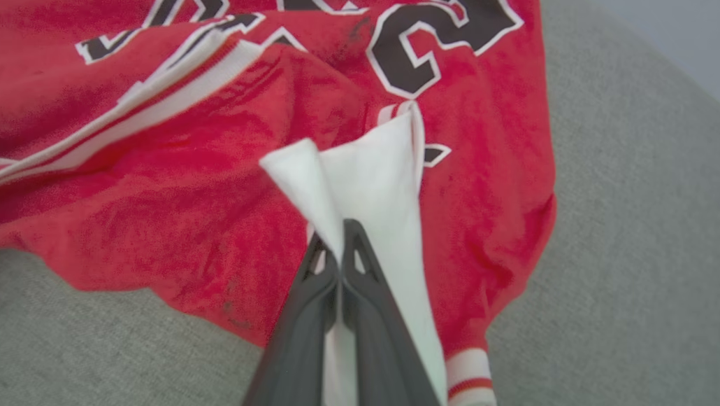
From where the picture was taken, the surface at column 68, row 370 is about 0.111 m away.
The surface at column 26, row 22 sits 0.122 m from the camera.
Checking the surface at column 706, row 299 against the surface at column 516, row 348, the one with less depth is the surface at column 516, row 348.
